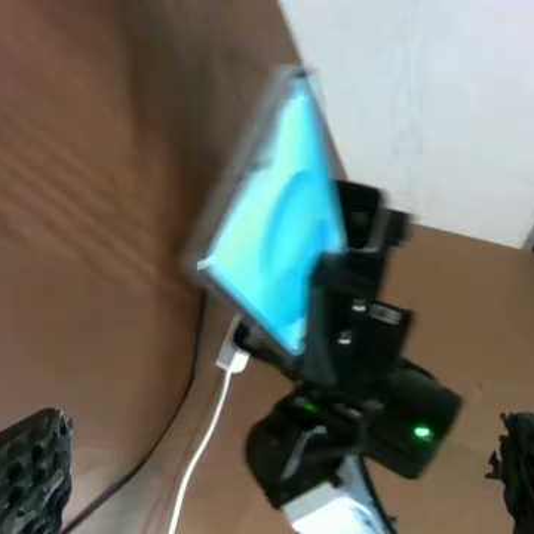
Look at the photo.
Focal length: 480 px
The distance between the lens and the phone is 0.16 meters.
